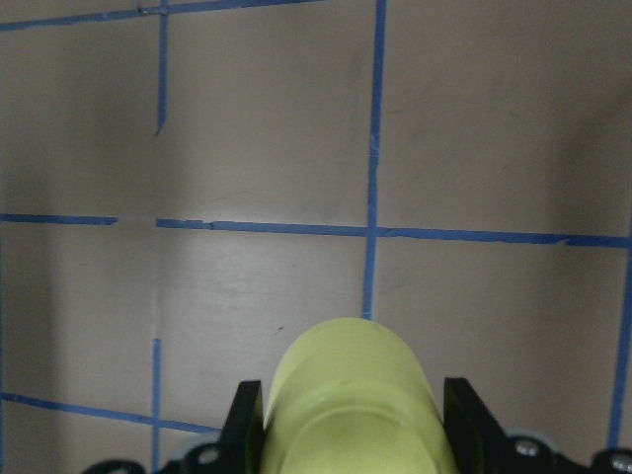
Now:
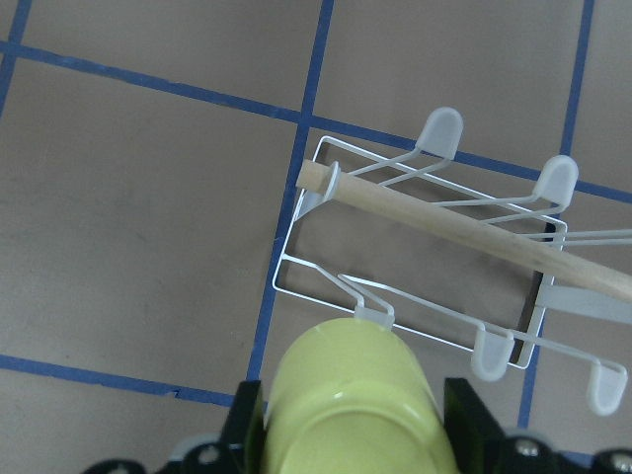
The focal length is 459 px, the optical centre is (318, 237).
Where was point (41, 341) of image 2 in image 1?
[448, 214]
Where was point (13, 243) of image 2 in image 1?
[412, 142]
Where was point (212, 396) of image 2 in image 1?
[602, 239]
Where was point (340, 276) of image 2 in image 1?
out of view
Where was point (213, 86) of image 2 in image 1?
out of view
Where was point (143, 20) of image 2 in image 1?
out of view
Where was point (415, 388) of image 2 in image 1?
moved
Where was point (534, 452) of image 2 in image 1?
on the gripper
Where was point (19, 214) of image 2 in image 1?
[412, 119]
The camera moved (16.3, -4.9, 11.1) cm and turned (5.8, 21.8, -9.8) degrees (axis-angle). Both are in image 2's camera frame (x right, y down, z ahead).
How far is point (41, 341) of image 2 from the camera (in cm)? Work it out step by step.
Same point in image 1: (448, 214)
Lens distortion: small
With the camera's turn undone = (448, 214) rotated by (-5.8, -21.8, 9.8) degrees = (269, 268)
Disparity in x = 269 - 41 = 228 px
Pixels from centre = 269 - 318 = -49 px
Depth = (focal length · move right - pixels from centre · move ahead) / disparity = (459 · 16.3 - (-49) · 11.1) / 228 = (7481.7 - (-543.9)) / 228 = 8025.6 / 228 = 35.2 cm
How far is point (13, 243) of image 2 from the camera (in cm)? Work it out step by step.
Same point in image 1: (412, 142)
Lens distortion: small
With the camera's turn undone = (412, 142) rotated by (-5.8, -21.8, 9.8) degrees = (246, 193)
Disparity in x = 246 - 13 = 233 px
Pixels from centre = 246 - 318 = -72 px
Depth = (focal length · move right - pixels from centre · move ahead) / disparity = (459 · 16.3 - (-72) · 11.1) / 233 = (7481.7 - (-799.2)) / 233 = 8280.9 / 233 = 35.5 cm
